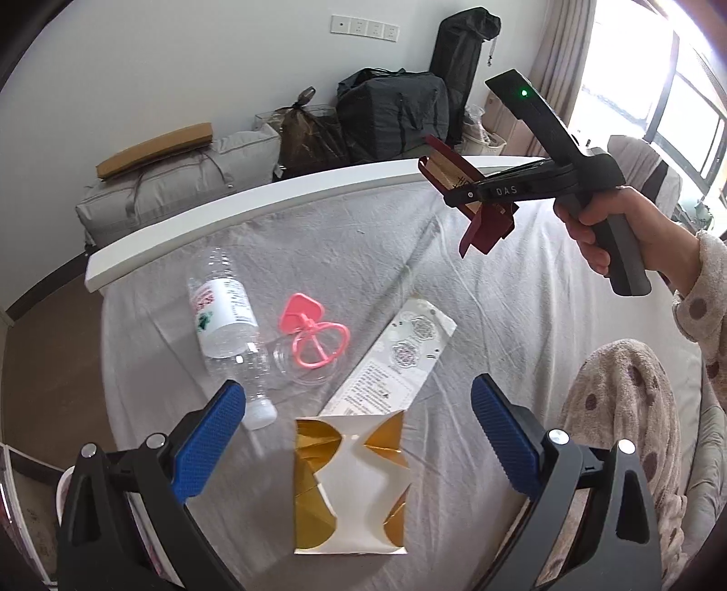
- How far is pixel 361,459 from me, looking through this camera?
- The depth of pixel 361,459 is 21.0 cm.
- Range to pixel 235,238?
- Seen from the camera, pixel 235,238 lies at a depth of 37.0 cm.
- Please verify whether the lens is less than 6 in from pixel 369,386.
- No
